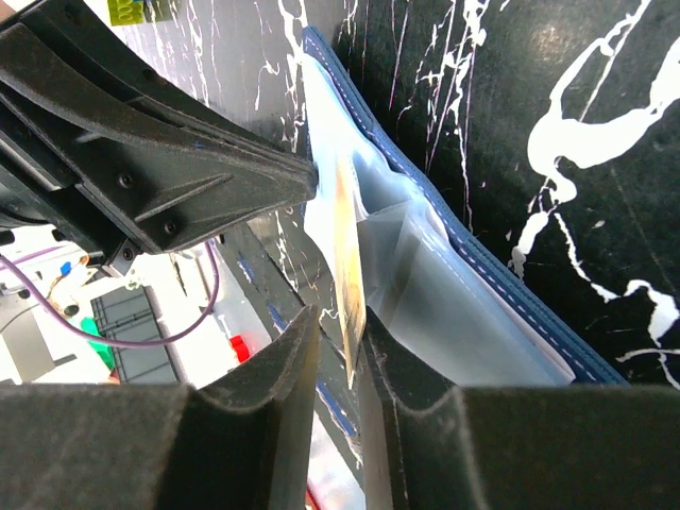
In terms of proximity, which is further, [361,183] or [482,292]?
[361,183]

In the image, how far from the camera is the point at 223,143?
0.169 metres

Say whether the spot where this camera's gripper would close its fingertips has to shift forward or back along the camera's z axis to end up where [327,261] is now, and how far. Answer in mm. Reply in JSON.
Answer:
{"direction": "forward", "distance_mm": 73}

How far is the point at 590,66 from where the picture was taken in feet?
0.255

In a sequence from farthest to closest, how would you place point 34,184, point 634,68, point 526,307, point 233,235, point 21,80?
point 233,235 → point 34,184 → point 21,80 → point 526,307 → point 634,68

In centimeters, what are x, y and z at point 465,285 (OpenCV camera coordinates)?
(3.5, 0.7, 11.7)

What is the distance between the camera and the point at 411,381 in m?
0.081

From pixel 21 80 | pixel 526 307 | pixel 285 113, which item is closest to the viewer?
pixel 526 307

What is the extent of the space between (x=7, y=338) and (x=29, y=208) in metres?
0.936

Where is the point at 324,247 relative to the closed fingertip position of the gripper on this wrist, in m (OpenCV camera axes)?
(-0.007, -0.026, 0.064)

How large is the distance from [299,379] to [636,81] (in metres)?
0.085

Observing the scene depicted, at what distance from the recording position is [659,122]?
7.1 centimetres

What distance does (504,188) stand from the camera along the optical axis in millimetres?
105

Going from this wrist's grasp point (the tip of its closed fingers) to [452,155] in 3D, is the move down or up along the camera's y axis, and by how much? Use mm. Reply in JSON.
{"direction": "up", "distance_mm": 49}

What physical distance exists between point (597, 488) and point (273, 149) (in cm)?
16.8

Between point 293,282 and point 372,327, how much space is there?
0.590ft

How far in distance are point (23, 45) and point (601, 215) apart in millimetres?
181

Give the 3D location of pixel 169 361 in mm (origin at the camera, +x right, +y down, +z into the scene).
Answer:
(-1054, 632, 2556)

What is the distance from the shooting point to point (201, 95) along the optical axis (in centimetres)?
33.4

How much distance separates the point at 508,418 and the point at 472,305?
88 millimetres

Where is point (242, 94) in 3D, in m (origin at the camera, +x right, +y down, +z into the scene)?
(-0.059, -0.099, 0.249)

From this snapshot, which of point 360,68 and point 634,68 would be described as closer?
point 634,68

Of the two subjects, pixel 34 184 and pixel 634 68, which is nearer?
pixel 634 68

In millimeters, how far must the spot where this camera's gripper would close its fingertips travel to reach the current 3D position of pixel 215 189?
81

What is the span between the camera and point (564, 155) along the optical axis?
8.8 centimetres

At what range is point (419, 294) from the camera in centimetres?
13.9

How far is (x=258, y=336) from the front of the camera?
504 millimetres
